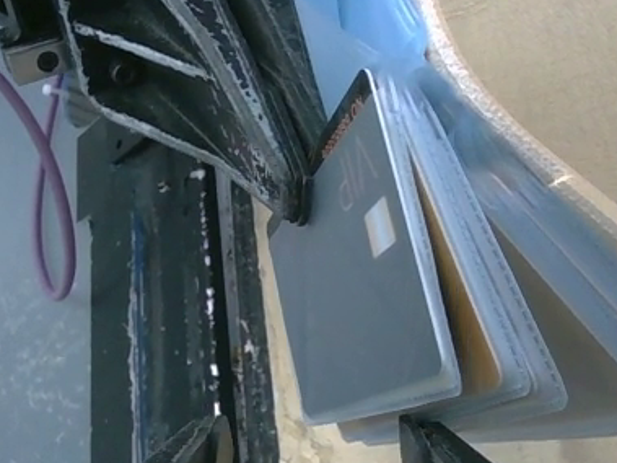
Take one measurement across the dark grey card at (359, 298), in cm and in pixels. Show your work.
Physical size ≈ 5.5 cm
Endpoints: (326, 148), (385, 413)
Size in pixels = sqrt((385 - 326)^2 + (413 - 148)^2) = 271 px
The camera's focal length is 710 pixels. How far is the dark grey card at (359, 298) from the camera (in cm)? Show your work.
Distance from the camera = focal length * physical size / size in pixels = 710 * 5.5 / 271 = 14.4 cm
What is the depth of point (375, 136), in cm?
12.5
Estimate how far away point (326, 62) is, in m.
0.139
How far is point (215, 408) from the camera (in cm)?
34.1
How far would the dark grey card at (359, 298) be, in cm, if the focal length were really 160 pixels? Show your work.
Distance from the camera = focal length * physical size / size in pixels = 160 * 5.5 / 271 = 3.2 cm
